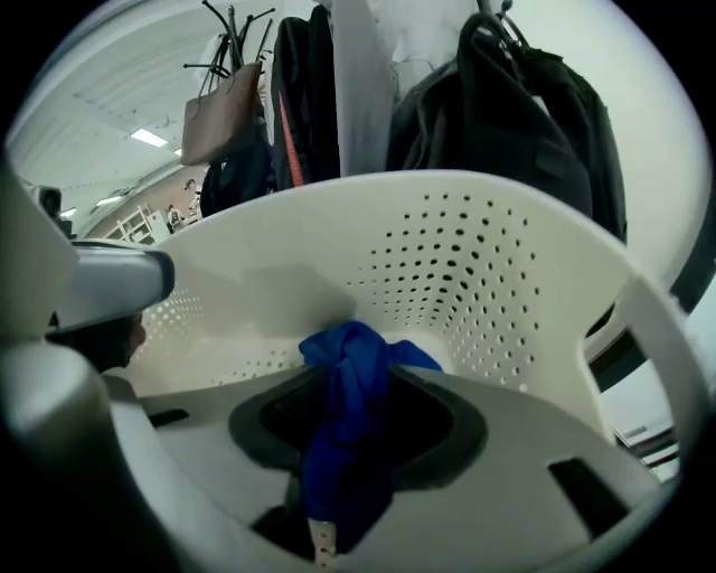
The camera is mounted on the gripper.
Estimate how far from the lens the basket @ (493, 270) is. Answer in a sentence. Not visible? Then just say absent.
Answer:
I'd estimate 7.9 cm.
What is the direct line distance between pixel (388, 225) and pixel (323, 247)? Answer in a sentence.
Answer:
I'd say 4.1 cm.
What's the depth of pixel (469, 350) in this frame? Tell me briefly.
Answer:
Estimated at 10.6 cm.
